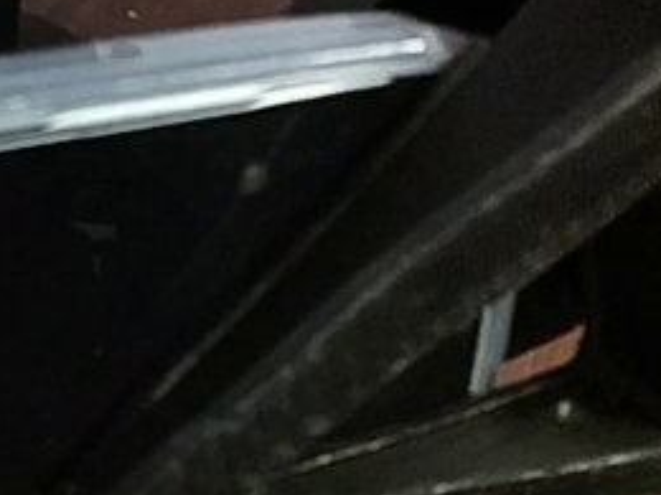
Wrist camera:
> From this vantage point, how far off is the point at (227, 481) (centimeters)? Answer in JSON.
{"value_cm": 6.5}
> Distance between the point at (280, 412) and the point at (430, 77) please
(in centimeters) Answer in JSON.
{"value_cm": 2.9}
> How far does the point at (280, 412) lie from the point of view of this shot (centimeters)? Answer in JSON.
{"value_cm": 6.4}
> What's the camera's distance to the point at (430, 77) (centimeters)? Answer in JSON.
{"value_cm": 6.9}
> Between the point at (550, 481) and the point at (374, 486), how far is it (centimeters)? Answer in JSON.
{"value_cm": 1.9}
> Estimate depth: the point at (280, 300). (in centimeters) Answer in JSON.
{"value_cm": 6.5}
